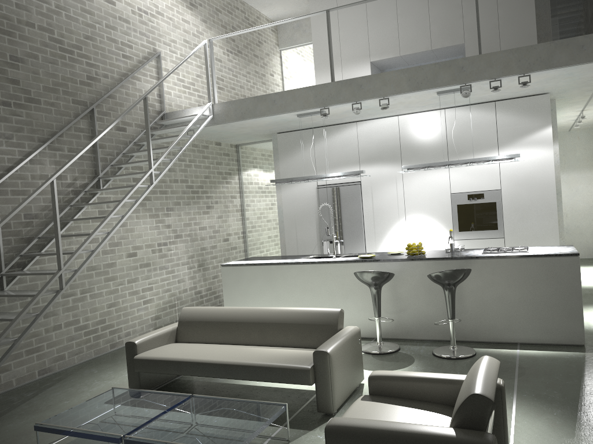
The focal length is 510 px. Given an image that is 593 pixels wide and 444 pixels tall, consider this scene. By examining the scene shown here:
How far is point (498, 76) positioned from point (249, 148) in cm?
503

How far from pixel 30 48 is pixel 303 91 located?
3313mm

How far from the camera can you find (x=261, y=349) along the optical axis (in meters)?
4.70

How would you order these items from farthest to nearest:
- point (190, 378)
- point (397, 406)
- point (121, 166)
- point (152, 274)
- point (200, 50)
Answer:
point (200, 50), point (152, 274), point (121, 166), point (190, 378), point (397, 406)

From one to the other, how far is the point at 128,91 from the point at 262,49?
181 inches

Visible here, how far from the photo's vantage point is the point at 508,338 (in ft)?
18.6

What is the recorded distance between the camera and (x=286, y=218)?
880 cm

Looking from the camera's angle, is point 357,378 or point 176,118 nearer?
point 357,378

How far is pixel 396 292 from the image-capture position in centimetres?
615

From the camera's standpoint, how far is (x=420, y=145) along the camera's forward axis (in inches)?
308

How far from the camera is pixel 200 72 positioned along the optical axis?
8.92 metres

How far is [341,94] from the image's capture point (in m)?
6.72

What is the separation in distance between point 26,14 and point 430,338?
234 inches

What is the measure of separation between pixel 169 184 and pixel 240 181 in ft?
6.93

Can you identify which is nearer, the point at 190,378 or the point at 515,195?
the point at 190,378

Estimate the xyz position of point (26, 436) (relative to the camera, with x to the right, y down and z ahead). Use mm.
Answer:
(-2170, 1732, 4134)

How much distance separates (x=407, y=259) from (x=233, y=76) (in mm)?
5669

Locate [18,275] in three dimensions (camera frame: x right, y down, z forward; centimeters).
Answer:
(-282, 54, 520)

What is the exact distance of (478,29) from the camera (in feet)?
19.6

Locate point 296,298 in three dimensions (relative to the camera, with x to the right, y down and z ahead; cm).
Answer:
(0, 99, 670)

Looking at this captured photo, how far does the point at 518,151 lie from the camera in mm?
7252

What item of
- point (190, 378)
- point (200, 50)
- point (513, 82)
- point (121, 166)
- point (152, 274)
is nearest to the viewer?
point (190, 378)

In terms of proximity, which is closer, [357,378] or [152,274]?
[357,378]
